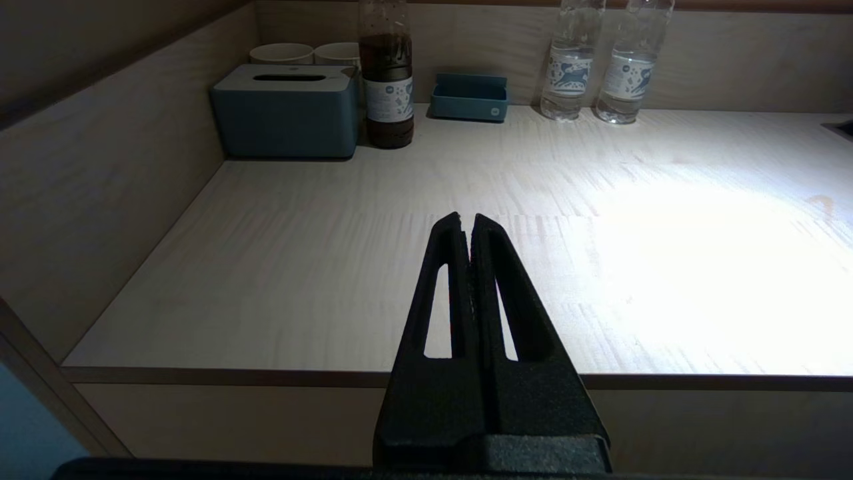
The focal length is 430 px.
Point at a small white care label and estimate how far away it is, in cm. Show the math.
Location: (386, 94)
Edges: (366, 101), (412, 99)
Span in pixels = sqrt((412 - 366)**2 + (101 - 99)**2) = 46 px
True span ~ 5.9 cm
Distance from the camera = focal length * true span / span in pixels = 430 * 5.9 / 46 = 55.2 cm
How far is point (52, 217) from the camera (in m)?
0.296
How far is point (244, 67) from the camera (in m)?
0.566
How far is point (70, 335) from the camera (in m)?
0.313
